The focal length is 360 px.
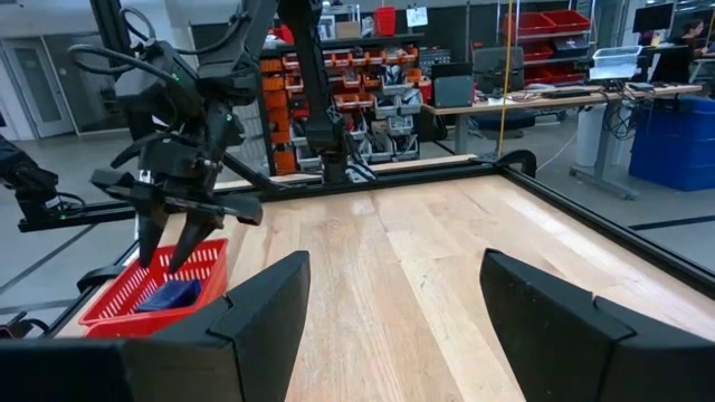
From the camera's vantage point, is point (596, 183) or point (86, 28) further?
point (86, 28)

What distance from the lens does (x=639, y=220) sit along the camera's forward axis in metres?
2.332

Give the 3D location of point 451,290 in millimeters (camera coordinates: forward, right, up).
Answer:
(431, 110, -105)

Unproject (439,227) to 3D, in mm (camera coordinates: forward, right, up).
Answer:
(590, 131, -39)

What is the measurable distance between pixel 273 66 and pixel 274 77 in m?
0.072

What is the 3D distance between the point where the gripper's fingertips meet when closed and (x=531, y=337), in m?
0.042

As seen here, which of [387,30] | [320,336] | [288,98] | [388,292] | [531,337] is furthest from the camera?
[288,98]

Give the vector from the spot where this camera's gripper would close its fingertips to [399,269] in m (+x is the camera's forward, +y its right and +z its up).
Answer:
(0.374, 0.043, -0.070)

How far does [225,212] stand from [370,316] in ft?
0.648

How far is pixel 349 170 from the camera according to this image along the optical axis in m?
0.814

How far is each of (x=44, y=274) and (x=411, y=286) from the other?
109.49 inches

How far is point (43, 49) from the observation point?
176.40 inches

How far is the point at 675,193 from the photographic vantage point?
2.663 meters

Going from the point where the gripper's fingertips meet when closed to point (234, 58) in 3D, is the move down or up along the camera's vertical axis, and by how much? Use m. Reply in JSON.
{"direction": "up", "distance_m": 0.197}

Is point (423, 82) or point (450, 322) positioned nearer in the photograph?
point (450, 322)

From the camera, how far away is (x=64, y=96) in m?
4.681

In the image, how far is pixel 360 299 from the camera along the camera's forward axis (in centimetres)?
42.9

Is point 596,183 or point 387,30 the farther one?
point 596,183

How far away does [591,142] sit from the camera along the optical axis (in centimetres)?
301.8

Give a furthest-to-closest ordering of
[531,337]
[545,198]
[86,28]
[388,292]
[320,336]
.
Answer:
[86,28], [545,198], [388,292], [320,336], [531,337]

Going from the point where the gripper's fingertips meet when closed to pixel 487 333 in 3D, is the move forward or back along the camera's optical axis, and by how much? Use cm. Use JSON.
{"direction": "forward", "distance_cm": 25.3}

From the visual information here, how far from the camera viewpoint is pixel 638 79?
2.649 metres

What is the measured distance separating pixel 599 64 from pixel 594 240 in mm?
2525

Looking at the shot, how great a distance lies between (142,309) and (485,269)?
1.301 feet

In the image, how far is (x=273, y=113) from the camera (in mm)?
2581

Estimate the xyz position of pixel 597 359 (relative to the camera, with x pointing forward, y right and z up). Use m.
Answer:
(0.061, 0.040, -0.026)

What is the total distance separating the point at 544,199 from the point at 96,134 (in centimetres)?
592.4
